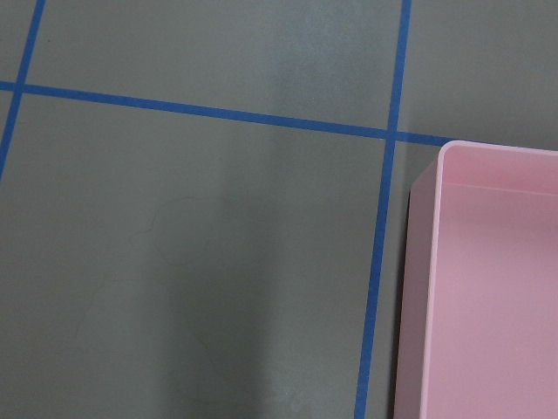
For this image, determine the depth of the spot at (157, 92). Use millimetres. 431 millimetres
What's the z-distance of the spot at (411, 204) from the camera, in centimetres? 39 centimetres
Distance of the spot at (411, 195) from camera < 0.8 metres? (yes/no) yes
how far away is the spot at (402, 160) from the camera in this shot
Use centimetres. 41 centimetres
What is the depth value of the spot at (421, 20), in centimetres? 43 centimetres
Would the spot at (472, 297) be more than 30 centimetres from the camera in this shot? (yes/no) yes
